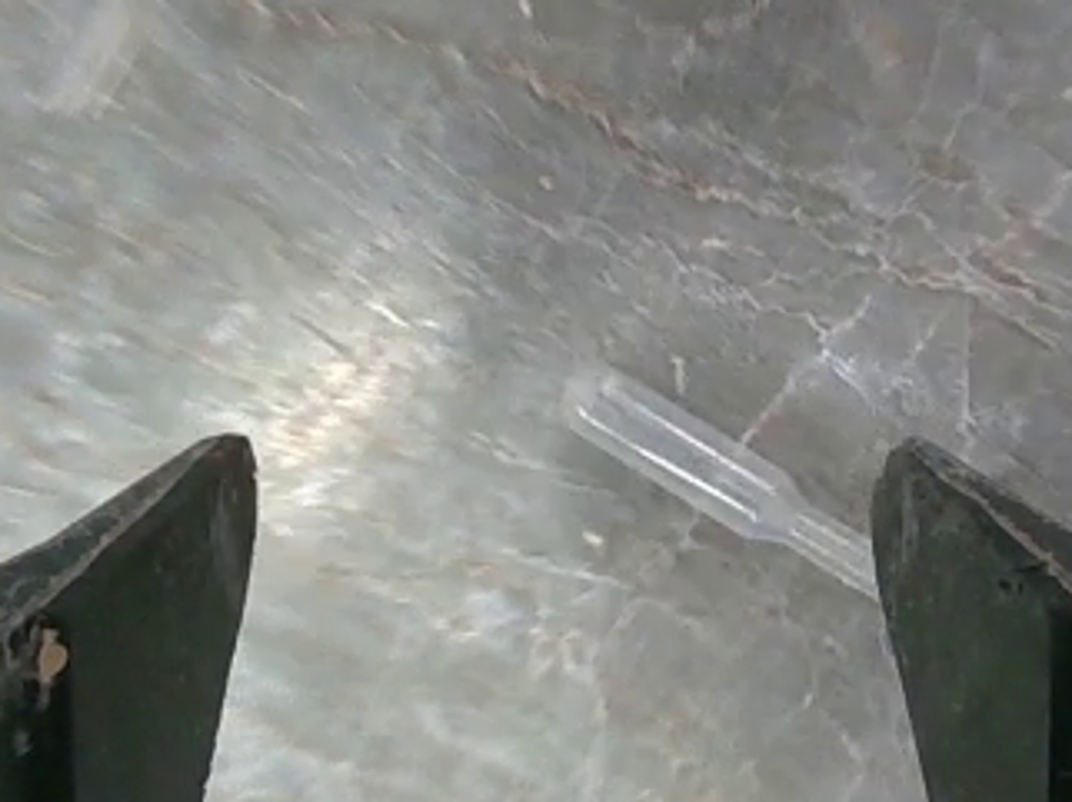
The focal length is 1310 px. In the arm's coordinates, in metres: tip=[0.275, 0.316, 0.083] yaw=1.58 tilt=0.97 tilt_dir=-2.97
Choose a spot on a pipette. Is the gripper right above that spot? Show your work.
Pipette: pixel (750, 494)
Spot straight below the gripper: (651, 446)
Error right in the image ~ 0.016 m
Error up in the image ~ -0.007 m
Image right, in the arm's axes = (cos(yaw), sin(yaw)) = (cos(1.58), sin(1.58)) = (-0.009, 1.000)
Image up, in the arm's axes = (-sin(yaw), cos(yaw)) = (-1.000, -0.009)
Move = error right * image right + error up * image up = 0.016 * (-0.009, 1.000) + (-0.007) * (-1.000, -0.009) = (0.007, 0.016) m
Target = tip + move = (0.275, 0.316) + (0.007, 0.016) = (0.282, 0.332) m
Distance to move = sqrt(0.007**2 + 0.016**2) = 0.017 m
Lined up (within 0.02 m)? 0.017 < 0.02, so yes
